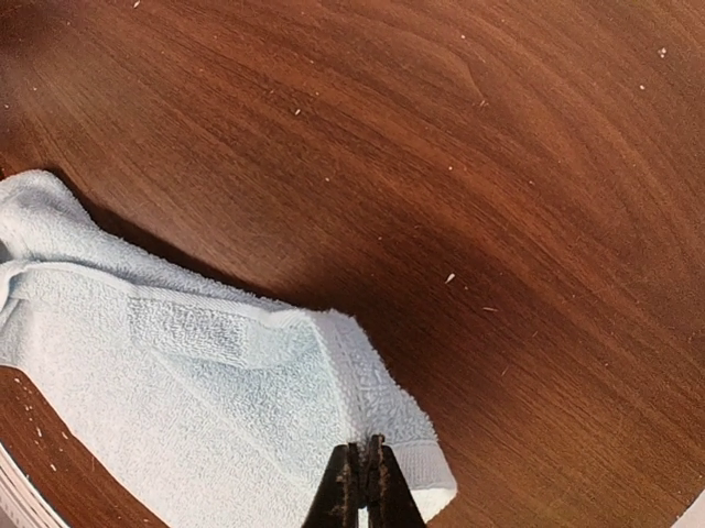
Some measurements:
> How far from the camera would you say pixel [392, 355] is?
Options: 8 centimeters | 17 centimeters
17 centimeters
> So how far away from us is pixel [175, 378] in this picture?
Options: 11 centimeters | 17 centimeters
17 centimeters
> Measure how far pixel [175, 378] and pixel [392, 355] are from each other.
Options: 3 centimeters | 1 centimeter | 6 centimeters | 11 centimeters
11 centimeters
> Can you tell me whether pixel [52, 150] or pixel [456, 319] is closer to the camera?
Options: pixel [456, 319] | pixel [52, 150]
pixel [456, 319]
